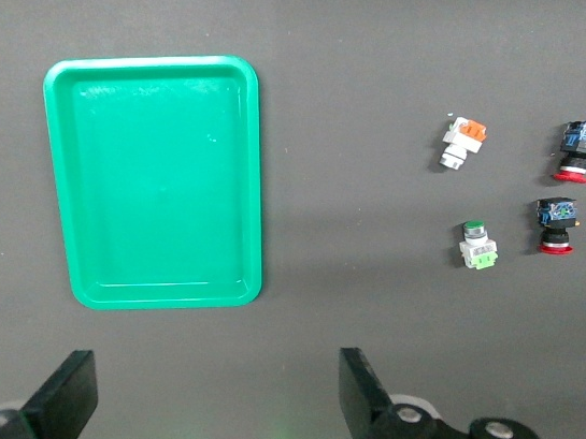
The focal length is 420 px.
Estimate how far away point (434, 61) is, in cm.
53.2
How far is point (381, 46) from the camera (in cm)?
52.6
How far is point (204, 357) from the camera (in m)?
0.638
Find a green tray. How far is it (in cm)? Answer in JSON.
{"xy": [156, 183], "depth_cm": 56.6}
